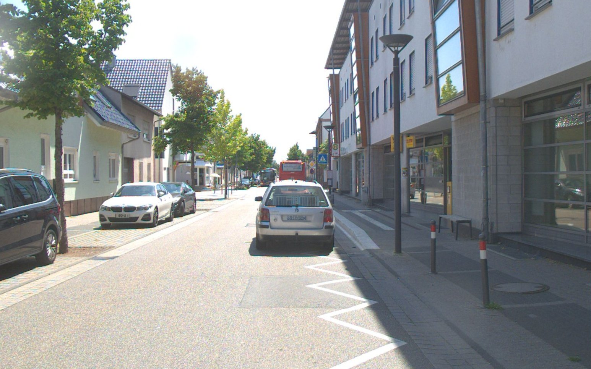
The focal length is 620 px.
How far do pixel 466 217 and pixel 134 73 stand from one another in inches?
1568

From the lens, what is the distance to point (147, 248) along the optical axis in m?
14.3

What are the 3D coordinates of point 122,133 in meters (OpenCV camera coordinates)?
(-9.18, -2.58, 32.75)

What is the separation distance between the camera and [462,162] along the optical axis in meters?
15.9

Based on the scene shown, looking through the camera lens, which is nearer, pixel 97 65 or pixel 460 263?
pixel 460 263

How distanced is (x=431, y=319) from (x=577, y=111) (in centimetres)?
615

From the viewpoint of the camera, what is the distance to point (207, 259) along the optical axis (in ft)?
39.1

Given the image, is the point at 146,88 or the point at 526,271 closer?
the point at 526,271

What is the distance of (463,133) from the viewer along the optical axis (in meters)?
15.8

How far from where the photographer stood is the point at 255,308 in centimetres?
744

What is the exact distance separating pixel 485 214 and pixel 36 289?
913 centimetres

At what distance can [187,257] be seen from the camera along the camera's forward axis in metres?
12.2

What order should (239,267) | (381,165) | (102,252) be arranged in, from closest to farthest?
(239,267) < (102,252) < (381,165)

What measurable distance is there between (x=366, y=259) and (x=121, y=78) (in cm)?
4165

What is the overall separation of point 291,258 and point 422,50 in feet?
36.3

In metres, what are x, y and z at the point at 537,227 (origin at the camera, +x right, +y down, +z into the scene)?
(5.06, 0.86, 12.90)

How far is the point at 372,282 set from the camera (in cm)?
938

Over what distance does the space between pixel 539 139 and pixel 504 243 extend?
2.27 m

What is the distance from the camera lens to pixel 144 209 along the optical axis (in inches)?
794

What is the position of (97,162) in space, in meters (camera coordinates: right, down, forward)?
(-9.77, -1.01, 30.54)

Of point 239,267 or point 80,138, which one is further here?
point 80,138

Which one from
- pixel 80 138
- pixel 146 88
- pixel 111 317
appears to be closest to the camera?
pixel 111 317

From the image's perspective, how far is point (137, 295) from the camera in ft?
27.6
